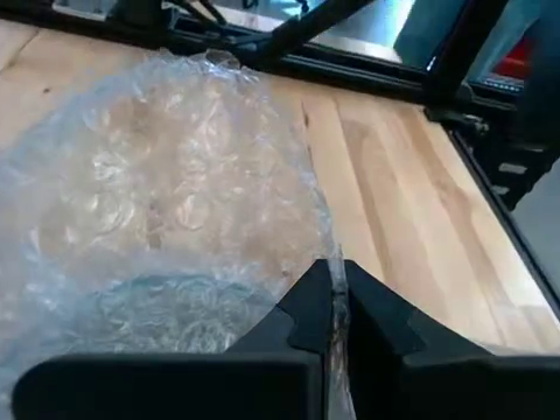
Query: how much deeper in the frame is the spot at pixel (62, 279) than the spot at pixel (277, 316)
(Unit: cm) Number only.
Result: 11.2
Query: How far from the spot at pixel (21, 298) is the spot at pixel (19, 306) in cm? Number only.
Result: 0.4
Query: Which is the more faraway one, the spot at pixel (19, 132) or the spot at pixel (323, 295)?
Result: spot at pixel (19, 132)
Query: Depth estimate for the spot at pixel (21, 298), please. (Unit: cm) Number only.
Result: 18.2
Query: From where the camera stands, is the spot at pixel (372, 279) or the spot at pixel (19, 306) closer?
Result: spot at pixel (372, 279)
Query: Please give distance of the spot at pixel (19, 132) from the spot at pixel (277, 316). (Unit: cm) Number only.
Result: 30.4
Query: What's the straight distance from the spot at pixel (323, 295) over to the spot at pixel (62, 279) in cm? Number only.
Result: 15.2
